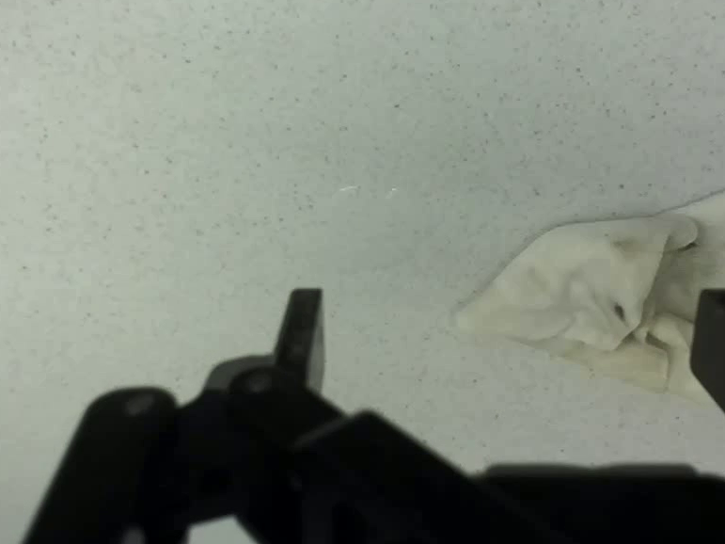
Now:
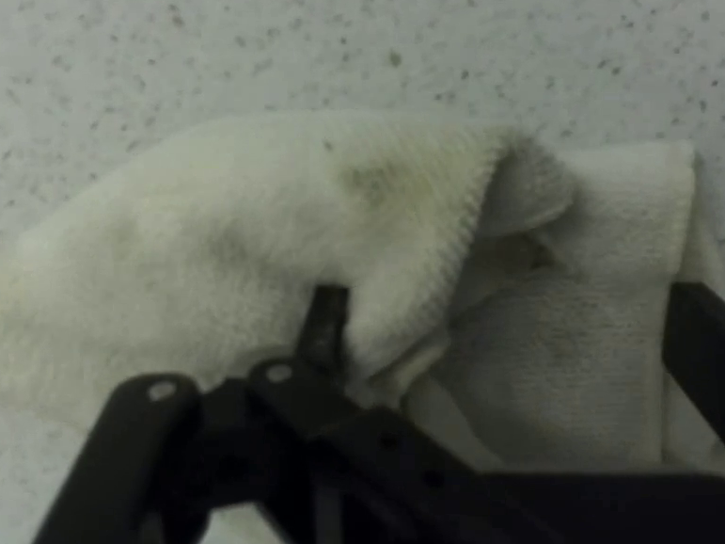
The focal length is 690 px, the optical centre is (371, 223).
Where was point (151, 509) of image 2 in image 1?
on the gripper
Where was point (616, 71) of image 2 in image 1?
[709, 169]
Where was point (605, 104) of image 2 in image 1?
[707, 181]
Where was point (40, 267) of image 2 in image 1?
[511, 291]
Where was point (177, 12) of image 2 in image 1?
[536, 191]
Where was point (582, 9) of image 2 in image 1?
[690, 152]
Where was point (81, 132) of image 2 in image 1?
[506, 239]
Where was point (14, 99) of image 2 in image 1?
[480, 233]
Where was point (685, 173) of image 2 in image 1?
out of view
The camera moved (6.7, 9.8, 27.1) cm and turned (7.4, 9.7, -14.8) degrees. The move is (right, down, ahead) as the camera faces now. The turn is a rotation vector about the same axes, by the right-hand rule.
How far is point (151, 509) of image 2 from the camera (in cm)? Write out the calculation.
Match in image 1: it moves with the camera, so can't triangulate
Depth ≈ 8.9 cm
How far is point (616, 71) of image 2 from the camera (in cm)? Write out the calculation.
Match in image 1: (709, 169)
Lens distortion: small
With the camera's turn undone = (709, 169) rotated by (-7.4, -9.7, 14.8) degrees = (568, 327)
Disparity in y = 327 − 71 = 256 px
Pixels from centre = 327 − 223 = 104 px
Depth = (focal length × move down − pixels from centre × move ahead) ÷ disparity = (690 × 9.8 − 104 × 27.1) ÷ 256 = (6762 − 2818.4) ÷ 256 = 3943.6 ÷ 256 = 15.4 cm
